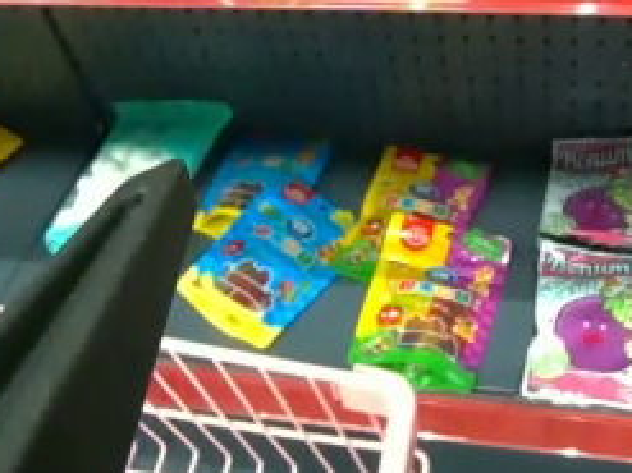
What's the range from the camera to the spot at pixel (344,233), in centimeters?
80.4 cm
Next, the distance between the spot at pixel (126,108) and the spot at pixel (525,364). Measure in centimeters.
54.3 cm
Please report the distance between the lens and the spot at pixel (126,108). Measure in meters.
0.965 m
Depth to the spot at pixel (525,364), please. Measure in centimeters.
65.5 cm
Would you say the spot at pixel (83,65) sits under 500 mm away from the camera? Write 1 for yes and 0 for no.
0
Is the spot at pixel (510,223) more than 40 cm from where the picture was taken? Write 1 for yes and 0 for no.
1
